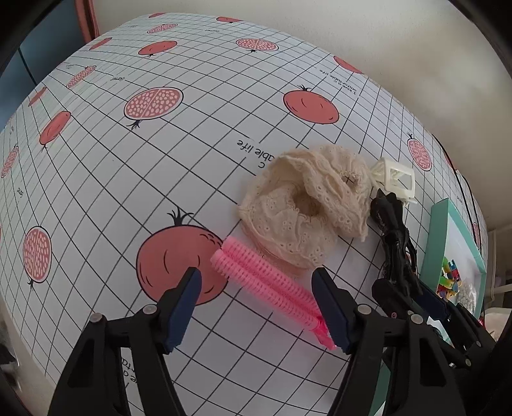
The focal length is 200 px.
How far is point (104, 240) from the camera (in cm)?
12.0
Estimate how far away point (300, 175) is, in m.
0.14
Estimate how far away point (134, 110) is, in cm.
16.0
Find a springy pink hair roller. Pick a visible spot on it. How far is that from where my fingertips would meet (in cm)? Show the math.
Where the fingertips would meet: pixel (253, 269), depth ≈ 13.1 cm
Springy pink hair roller: pixel (235, 260), depth ≈ 12.0 cm
Forward = object depth - fingertip depth = 12.0 - 13.1 = -1.1 cm
Right of the fingertips ≈ -1.1 cm
Down from the fingertips ≈ -0.9 cm
Straight-line distance = √(forward² + right² + down²) = √((-1.1)² + (-1.1)² + (-0.9)²) = 1.8 cm
